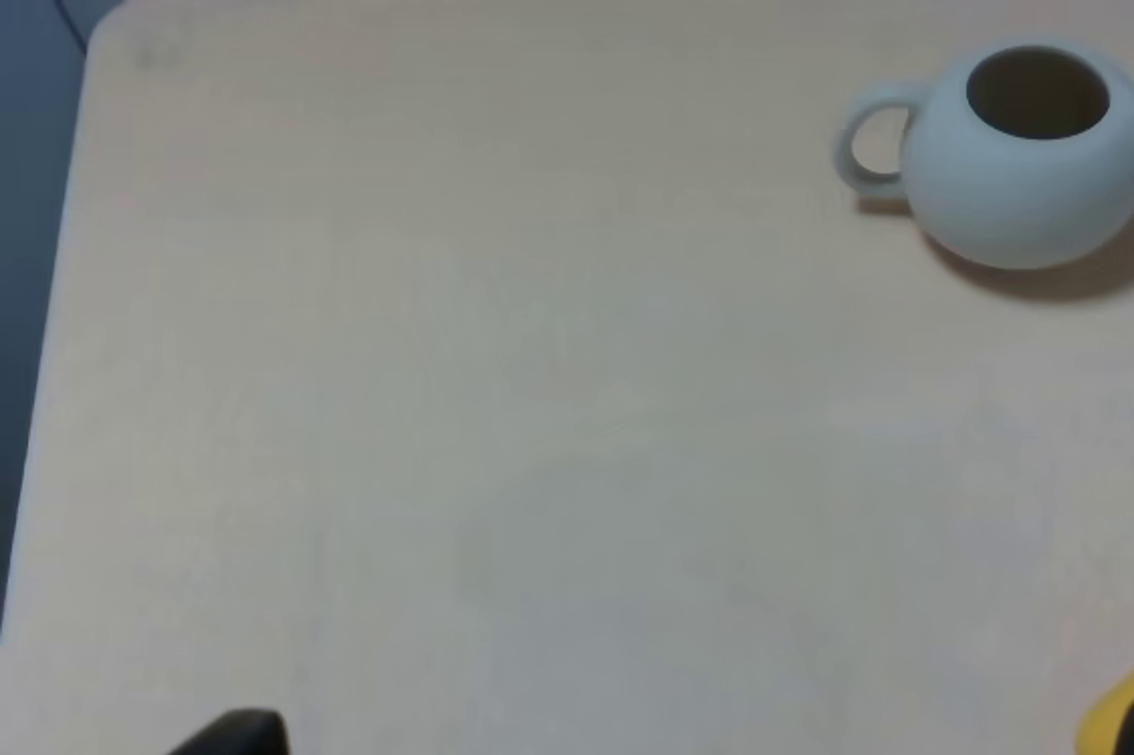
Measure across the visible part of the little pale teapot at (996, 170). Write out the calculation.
Actual size: about 7.9 cm
Endpoints: (957, 250), (1060, 43)
Size in the image = sqrt((1060 - 957)^2 + (250 - 43)^2) = 231 px
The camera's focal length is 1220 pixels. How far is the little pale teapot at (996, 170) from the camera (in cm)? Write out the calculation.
Depth = focal length * actual size / size in the image = 1220 * 7.9 / 231 = 41.7 cm
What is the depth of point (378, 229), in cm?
49.6
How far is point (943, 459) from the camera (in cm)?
41.9
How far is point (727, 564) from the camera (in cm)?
40.4
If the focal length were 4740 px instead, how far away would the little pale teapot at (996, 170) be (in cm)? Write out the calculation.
Depth = focal length * actual size / size in the image = 4740 * 7.9 / 231 = 162.1 cm
